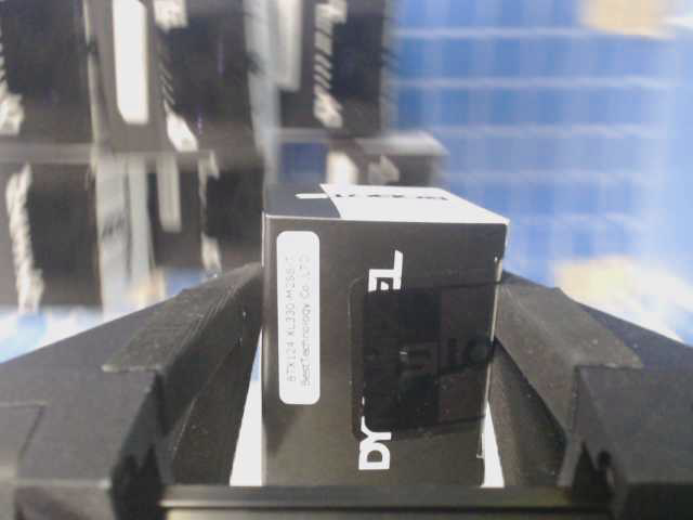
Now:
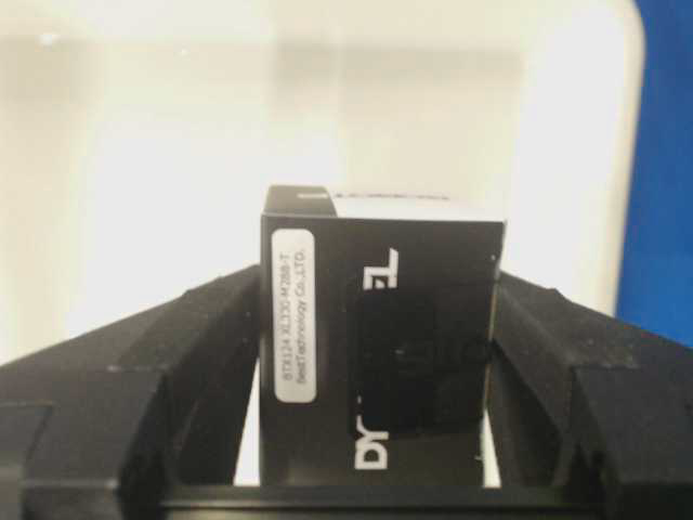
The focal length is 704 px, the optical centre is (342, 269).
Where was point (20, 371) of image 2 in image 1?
on the gripper
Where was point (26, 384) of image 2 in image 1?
on the gripper
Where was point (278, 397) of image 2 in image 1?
moved
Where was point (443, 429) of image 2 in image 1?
moved
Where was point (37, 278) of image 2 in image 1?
out of view
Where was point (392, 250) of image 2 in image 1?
moved
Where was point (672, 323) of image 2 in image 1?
out of view
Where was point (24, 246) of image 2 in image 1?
out of view
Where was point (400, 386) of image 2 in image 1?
moved
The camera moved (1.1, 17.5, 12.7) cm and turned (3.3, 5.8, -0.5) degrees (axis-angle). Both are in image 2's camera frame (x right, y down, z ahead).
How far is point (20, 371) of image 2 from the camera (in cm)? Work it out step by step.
Same point in image 1: it moves with the camera, so can't triangulate
Estimated depth ≈ 9.2 cm
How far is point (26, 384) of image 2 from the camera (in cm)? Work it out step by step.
Same point in image 1: it moves with the camera, so can't triangulate
Estimated depth ≈ 8.8 cm
